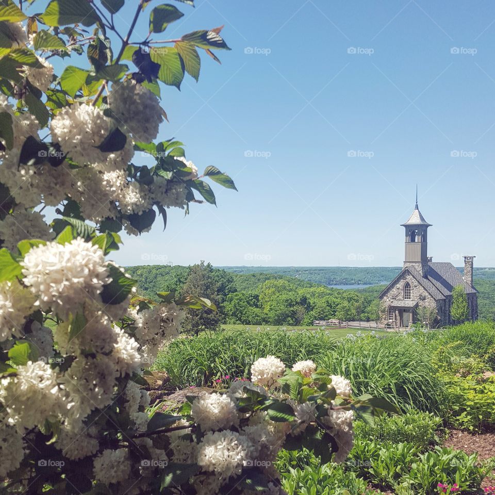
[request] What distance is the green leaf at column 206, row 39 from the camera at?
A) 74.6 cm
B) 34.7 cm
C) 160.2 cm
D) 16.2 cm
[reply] A) 74.6 cm
